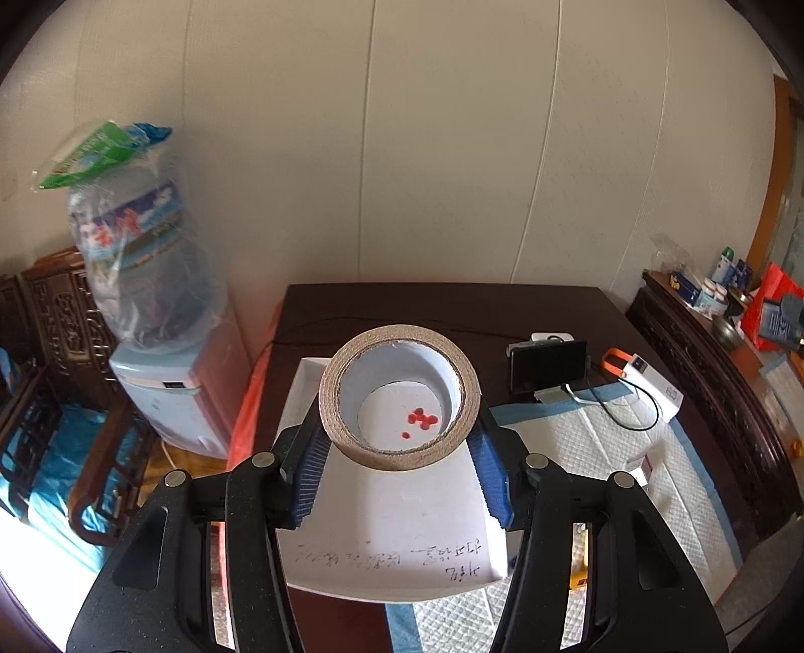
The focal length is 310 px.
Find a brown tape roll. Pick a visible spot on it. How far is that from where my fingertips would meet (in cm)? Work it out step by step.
Where the fingertips would meet: at (397, 409), depth ≈ 13.1 cm
Brown tape roll: at (381, 356), depth ≈ 11.6 cm
Forward = object depth − fingertip depth = 11.6 − 13.1 = -1.5 cm
Right of the fingertips ≈ -0.6 cm
Down from the fingertips ≈ -2.4 cm
Straight-line distance = √(forward² + right² + down²) = √((-1.5)² + (-0.6)² + (-2.4)²) = 2.9 cm
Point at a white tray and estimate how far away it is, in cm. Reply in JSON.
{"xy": [381, 536], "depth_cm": 27.9}
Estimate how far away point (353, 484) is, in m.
0.326
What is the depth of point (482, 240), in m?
0.686
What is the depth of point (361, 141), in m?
0.520
